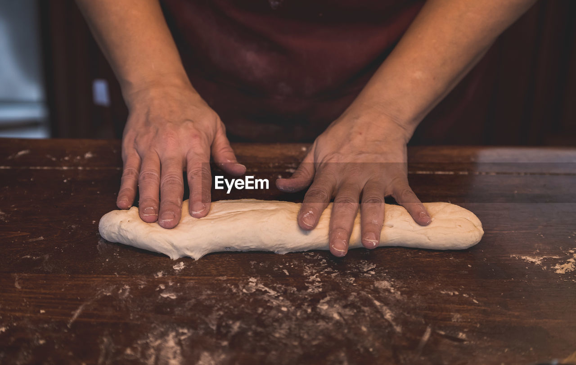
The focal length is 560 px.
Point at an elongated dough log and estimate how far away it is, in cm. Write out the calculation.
Location: (283, 228)
Edge pixels: (99, 228), (479, 228)
Span in pixels = 479 - 99 = 380 px
Actual span ≈ 45.0 cm
Depth = focal length · actual span / span in pixels = 560 · 45.0 / 380 = 66.3 cm
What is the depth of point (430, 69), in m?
0.81
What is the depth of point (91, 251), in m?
0.65
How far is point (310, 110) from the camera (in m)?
0.98
